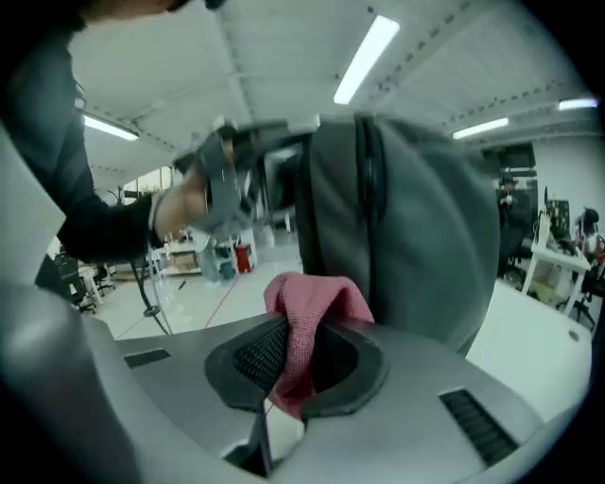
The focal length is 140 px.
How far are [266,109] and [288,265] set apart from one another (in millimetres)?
2963

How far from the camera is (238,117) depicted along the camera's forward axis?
2.023 meters

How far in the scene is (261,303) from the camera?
176.5 cm

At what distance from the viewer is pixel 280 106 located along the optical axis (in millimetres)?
1942

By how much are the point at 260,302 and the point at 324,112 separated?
11.255ft

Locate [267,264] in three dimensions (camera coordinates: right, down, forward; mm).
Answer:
(-653, 534, 3009)

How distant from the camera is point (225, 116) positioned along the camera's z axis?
1908mm

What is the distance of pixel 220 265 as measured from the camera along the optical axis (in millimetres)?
2441

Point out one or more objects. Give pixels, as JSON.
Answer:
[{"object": "cloth", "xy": [308, 308]}]

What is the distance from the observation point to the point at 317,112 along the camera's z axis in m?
2.199

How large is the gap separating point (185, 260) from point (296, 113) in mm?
3593

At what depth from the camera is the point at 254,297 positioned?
191.1 centimetres

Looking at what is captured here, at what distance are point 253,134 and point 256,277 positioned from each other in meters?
2.587

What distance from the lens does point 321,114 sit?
2266 mm

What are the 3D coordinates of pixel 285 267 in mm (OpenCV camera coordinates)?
(-246, 561, 2762)
